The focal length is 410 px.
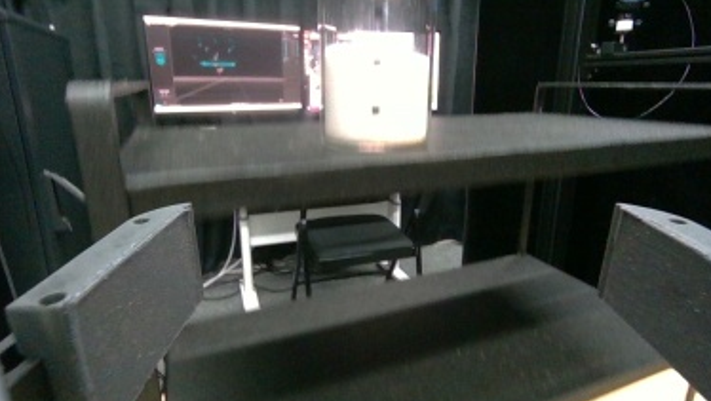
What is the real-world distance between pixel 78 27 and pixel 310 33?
0.985 m

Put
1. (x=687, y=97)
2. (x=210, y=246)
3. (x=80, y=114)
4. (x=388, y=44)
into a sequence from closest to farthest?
(x=80, y=114) < (x=388, y=44) < (x=687, y=97) < (x=210, y=246)

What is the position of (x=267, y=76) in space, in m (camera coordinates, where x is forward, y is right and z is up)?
(1.887, -0.406, 0.567)

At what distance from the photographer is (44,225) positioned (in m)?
1.309

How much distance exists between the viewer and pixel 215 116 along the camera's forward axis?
1.869 metres

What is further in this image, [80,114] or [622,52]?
[622,52]

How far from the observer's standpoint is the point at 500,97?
4.593 ft

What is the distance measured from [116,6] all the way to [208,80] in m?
0.513

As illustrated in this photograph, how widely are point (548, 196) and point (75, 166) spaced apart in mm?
1836

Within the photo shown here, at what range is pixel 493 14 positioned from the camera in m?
1.313

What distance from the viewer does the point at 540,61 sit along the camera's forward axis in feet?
4.556

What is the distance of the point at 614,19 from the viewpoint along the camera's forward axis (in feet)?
4.230

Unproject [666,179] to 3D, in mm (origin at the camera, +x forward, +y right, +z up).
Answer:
(1195, 911, 61)

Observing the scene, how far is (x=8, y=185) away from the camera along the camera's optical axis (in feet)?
4.053

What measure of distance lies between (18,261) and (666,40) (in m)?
2.057

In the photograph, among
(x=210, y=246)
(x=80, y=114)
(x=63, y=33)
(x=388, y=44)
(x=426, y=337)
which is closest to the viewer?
(x=80, y=114)

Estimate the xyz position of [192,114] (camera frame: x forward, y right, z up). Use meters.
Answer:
(1.785, -0.705, 0.372)

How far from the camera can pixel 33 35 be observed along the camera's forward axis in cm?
133.9

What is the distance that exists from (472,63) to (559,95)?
112.6 centimetres

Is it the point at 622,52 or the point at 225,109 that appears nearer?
the point at 622,52

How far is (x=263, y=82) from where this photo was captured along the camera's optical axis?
6.178ft

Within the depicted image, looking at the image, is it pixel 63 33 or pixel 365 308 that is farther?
pixel 63 33

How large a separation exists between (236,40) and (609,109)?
58.31 inches
